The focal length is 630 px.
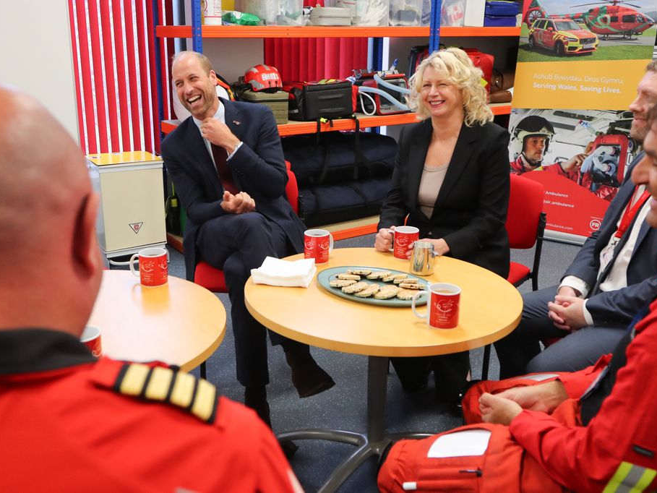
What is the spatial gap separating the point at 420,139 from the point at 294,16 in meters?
1.67

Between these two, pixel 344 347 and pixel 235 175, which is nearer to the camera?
pixel 344 347

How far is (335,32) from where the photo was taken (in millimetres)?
3898

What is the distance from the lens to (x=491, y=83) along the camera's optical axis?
16.1ft

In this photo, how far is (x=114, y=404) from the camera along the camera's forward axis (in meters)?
0.55

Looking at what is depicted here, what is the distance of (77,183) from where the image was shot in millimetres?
589

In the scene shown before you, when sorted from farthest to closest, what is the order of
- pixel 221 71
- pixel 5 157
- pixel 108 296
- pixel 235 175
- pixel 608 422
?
pixel 221 71 → pixel 235 175 → pixel 108 296 → pixel 608 422 → pixel 5 157

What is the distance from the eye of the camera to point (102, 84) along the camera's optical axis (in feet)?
13.3

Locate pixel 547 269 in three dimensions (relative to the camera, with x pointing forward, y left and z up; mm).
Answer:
(3940, -1363, -142)

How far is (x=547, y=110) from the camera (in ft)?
14.3

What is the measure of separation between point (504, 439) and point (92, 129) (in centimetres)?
352

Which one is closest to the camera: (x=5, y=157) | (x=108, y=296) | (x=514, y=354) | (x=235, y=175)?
(x=5, y=157)

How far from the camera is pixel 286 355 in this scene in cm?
230

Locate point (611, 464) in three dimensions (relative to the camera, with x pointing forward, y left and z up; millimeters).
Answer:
(1108, -496, -382)

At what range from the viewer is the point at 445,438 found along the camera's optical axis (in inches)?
57.7

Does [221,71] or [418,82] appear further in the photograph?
[221,71]

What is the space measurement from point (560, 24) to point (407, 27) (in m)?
1.01

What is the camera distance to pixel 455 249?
2.35m

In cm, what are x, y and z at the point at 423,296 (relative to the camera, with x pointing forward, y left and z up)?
(174, -26, -14)

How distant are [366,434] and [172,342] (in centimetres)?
93

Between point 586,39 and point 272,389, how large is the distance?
10.3 ft

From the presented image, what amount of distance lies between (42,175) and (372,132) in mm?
4316

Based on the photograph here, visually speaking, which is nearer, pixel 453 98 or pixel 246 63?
pixel 453 98
